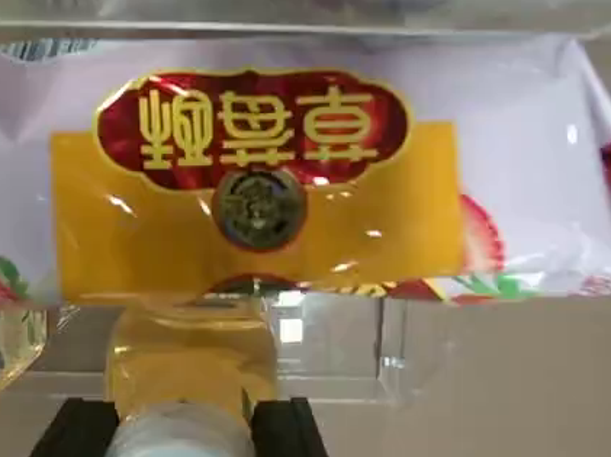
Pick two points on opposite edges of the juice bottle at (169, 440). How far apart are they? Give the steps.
Real size ≈ 3.0 cm
Edge pixels: (114, 436), (253, 447)
Size in the image = √((253 − 114)² + (447 − 436)²) = 139 px
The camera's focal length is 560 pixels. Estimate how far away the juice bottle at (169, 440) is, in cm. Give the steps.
Distance = focal length × real size ÷ size in the image = 560 × 3.0 ÷ 139 = 12.1 cm
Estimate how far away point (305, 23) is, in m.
0.126
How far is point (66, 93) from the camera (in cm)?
11.3
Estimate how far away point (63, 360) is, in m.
0.300
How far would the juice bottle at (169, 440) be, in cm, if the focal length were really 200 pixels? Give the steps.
Distance = focal length × real size ÷ size in the image = 200 × 3.0 ÷ 139 = 4.3 cm
